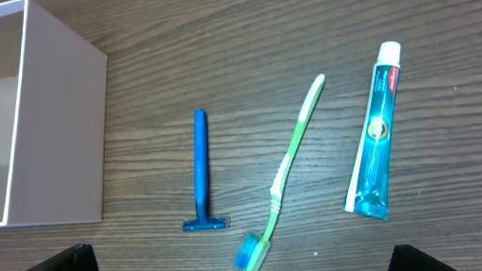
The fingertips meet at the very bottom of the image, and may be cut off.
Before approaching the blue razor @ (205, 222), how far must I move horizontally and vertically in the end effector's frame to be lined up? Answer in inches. The alignment correction needed for the blue razor @ (205, 222) in the gripper's frame is 1.2 in left and 4.0 in down.
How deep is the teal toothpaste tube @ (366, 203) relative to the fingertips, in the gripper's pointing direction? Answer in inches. The teal toothpaste tube @ (366, 203) is 5.3 in ahead.
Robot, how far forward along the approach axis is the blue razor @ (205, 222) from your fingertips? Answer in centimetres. Approx. 14.9 cm.
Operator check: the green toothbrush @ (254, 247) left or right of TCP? Right!
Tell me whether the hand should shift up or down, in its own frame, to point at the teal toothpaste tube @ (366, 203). For pointing at the teal toothpaste tube @ (366, 203), the required vertical shift in the gripper's frame is down.
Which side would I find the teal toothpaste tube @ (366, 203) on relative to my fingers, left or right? I'm going with right.
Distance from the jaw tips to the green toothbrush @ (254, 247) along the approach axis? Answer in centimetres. Looks like 13.0 cm.
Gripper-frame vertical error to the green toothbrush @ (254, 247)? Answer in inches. For the arm to point straight at the green toothbrush @ (254, 247), its up/down shift in the tool frame is 4.4 in down.
